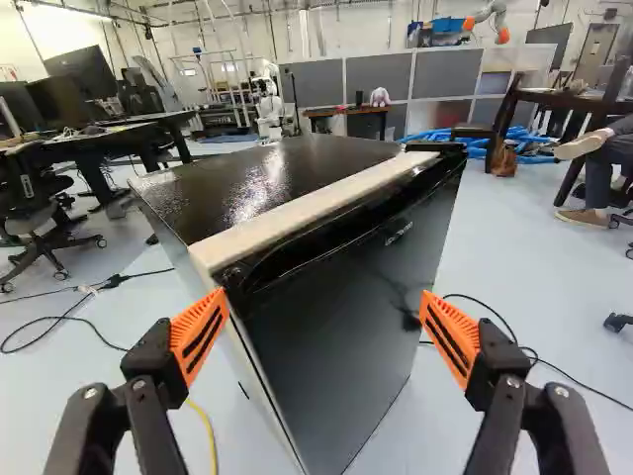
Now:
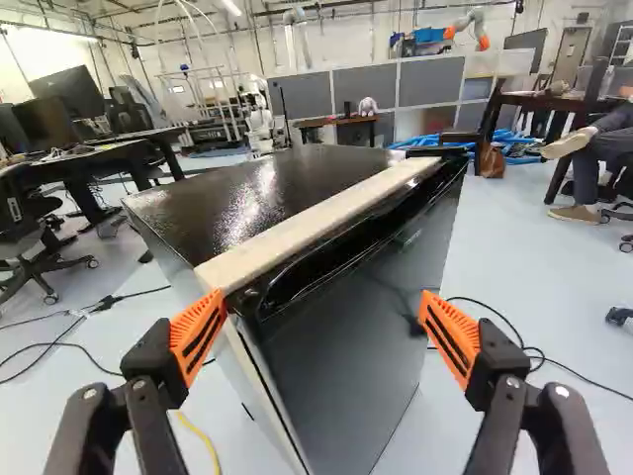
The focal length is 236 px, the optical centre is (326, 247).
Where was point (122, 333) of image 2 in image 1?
[127, 311]
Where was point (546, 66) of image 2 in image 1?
[568, 63]
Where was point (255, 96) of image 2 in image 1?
[266, 82]
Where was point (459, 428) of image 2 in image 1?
[445, 420]
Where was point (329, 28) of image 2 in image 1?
[346, 13]
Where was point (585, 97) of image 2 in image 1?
[603, 97]
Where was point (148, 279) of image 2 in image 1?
[154, 261]
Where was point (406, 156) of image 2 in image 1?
[406, 150]
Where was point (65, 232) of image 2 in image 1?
[76, 210]
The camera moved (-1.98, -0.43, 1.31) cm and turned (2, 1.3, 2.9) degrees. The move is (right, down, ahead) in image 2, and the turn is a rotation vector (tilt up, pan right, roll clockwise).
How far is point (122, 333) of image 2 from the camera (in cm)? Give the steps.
In image 1: (127, 311)
Lens distortion: small
Corrected for the turn = (127, 311) rotated by (-2, -1.3, -2.9) degrees = (119, 332)
Shift in x = 119 - 122 = -3 px, too small to triangulate
Depth: about 118.4 cm
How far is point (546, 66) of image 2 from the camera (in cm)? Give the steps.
In image 1: (568, 63)
Lens distortion: too large to triangulate
Depth: about 714.0 cm
